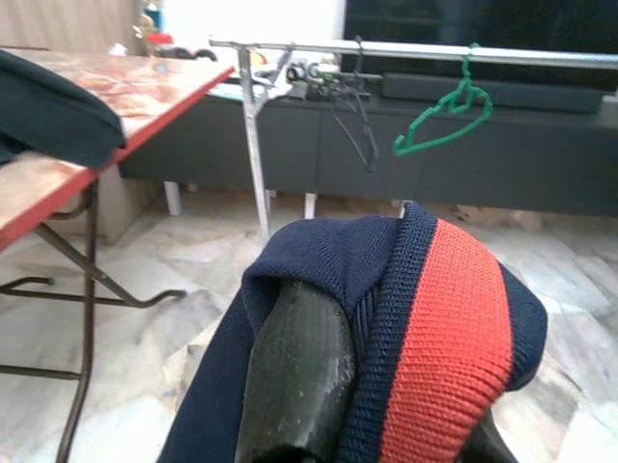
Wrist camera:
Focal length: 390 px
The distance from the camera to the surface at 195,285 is one hundred twenty-six centimetres.
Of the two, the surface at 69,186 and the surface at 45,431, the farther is the surface at 45,431.
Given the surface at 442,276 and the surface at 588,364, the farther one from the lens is the surface at 588,364.
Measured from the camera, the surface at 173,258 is one hundred thirty-seven centimetres away.
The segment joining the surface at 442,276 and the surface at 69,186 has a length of forty-four centimetres.
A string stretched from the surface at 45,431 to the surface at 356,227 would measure one hundred seven centimetres.
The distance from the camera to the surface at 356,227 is eight centimetres.
